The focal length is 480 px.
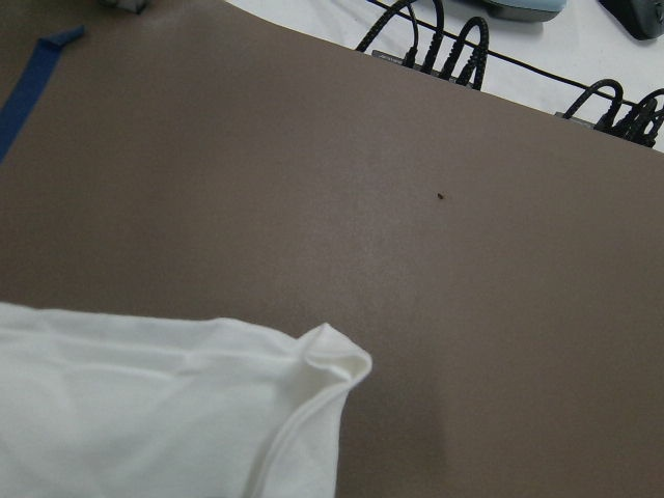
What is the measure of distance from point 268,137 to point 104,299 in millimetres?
99

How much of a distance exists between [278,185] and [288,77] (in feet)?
0.207

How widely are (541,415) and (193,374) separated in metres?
0.142

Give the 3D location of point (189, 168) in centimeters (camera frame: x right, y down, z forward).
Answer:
(-6.0, -3.3, 19.9)

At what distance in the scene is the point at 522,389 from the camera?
0.663 ft

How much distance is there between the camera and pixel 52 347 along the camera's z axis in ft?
0.489

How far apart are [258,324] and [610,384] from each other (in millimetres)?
162

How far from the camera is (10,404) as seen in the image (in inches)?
5.45

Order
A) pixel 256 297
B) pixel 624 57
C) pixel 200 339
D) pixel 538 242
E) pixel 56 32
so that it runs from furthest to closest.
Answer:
1. pixel 624 57
2. pixel 538 242
3. pixel 56 32
4. pixel 256 297
5. pixel 200 339

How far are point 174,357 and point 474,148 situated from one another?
0.184m

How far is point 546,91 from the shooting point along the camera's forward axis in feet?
1.479

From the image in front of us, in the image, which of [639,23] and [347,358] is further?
[639,23]

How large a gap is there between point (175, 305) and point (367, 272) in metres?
0.078

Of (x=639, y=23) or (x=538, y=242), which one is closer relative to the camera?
(x=538, y=242)

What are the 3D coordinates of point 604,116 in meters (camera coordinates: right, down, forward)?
(0.222, -0.107, 0.392)

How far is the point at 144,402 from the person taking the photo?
146mm

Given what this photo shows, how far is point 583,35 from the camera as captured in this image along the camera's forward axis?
51.9 cm

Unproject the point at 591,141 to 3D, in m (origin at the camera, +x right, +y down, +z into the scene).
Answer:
(0.156, -0.064, 0.290)

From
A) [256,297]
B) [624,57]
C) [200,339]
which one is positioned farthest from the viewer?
[624,57]

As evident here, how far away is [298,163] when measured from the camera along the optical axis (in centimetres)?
21.7

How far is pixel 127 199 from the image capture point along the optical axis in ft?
0.608

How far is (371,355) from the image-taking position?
188mm
